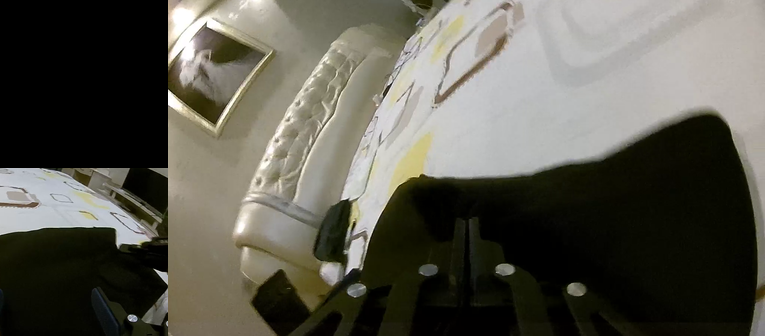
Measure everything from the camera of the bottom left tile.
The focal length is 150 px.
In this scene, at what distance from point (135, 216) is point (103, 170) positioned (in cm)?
123.5

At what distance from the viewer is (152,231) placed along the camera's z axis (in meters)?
1.649

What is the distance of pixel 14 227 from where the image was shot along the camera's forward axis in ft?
1.008

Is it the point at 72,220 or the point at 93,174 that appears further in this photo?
the point at 93,174

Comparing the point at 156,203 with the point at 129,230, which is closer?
the point at 129,230

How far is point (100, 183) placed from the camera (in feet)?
7.864

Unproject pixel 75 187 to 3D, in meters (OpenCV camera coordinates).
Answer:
(-0.045, -0.517, 1.085)

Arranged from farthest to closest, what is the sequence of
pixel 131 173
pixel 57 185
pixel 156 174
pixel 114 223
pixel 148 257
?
pixel 131 173 → pixel 156 174 → pixel 57 185 → pixel 114 223 → pixel 148 257

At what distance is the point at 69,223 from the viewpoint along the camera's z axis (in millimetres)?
457

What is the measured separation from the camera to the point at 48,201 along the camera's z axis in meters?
0.552

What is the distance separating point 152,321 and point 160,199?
6.178ft

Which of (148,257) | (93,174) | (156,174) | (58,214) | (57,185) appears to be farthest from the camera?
(93,174)

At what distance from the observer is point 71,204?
2.076ft

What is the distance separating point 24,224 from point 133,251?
260 mm

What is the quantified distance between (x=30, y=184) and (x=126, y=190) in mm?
1810

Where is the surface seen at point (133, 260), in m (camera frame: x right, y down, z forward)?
(0.098, 0.016, 0.271)

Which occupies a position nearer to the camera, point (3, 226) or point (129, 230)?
point (3, 226)

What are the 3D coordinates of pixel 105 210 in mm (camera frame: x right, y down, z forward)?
(129, -234, 811)

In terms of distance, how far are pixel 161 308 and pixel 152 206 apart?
1.811 meters

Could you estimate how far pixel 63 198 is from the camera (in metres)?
0.671

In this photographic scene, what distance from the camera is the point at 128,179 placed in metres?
2.024

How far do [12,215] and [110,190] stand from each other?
2.244 metres

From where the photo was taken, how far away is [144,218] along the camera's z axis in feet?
6.063
